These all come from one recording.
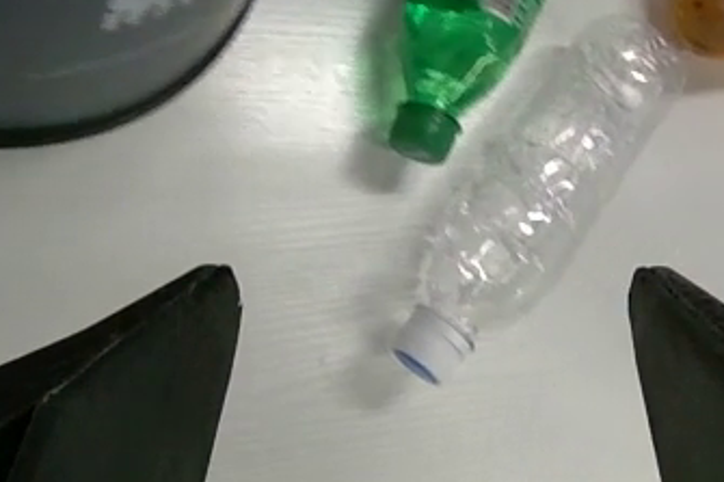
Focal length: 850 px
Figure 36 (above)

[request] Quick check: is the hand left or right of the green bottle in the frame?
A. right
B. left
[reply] B.
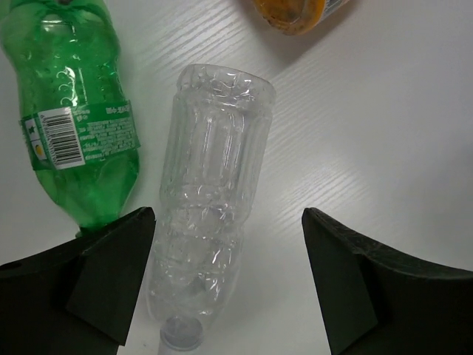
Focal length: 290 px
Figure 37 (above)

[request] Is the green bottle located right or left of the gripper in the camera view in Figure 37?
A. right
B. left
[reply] B.
